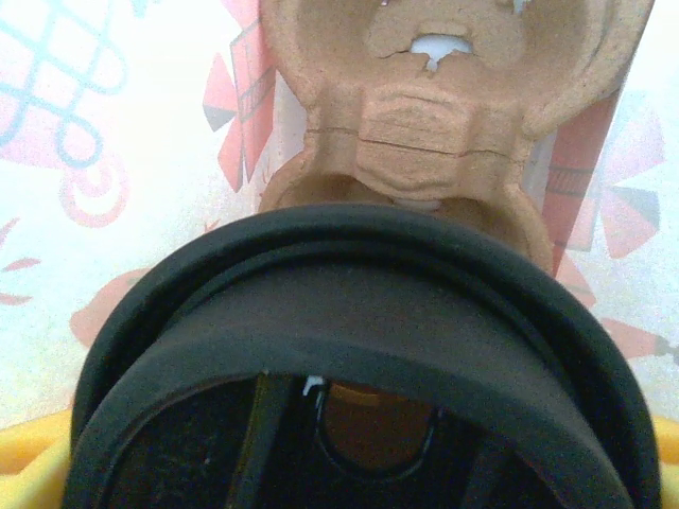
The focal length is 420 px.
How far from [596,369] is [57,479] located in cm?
8.1

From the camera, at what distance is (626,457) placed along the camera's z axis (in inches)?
2.39

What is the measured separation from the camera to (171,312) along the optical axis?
69mm

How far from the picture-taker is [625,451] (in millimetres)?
62

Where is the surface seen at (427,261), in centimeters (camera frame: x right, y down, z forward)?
(1.4, 0.1, 6.2)

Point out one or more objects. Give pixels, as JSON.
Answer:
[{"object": "brown cup tray", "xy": [424, 117]}]

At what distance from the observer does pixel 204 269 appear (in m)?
0.07

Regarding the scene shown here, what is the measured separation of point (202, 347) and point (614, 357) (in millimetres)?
57

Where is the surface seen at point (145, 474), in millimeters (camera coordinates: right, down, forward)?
(-28, 32, 61)

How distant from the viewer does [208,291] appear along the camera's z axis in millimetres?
66

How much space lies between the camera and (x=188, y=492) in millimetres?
66

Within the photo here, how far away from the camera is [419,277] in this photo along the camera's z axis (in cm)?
6.1

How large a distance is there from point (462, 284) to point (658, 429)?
4.5 centimetres

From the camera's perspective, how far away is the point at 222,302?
0.06 meters
